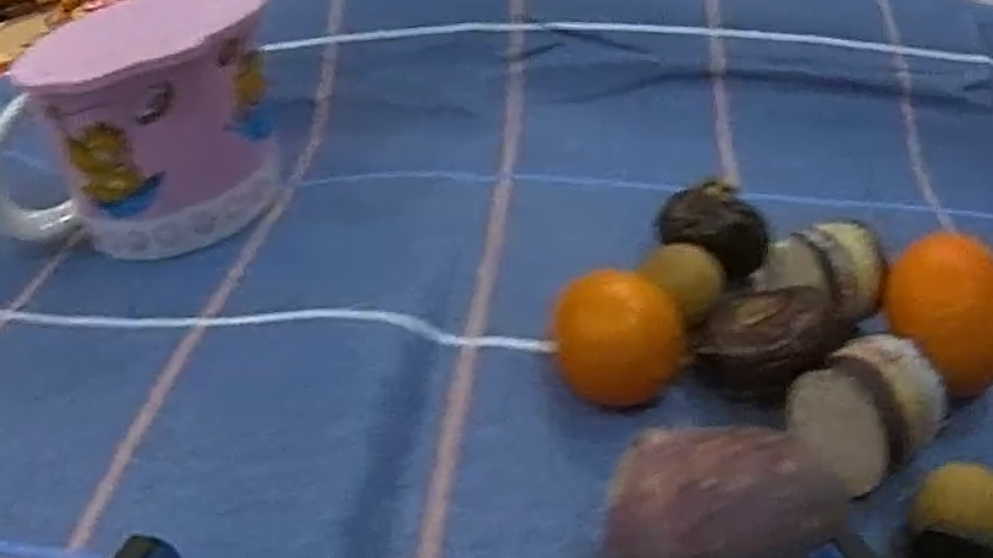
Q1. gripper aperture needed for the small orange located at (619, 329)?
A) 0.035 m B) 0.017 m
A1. A

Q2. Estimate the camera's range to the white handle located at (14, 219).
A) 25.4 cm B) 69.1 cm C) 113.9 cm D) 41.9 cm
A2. A

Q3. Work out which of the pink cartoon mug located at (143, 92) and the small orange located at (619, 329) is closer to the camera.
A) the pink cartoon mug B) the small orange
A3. B

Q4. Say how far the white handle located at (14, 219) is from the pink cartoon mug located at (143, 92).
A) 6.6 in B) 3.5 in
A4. B

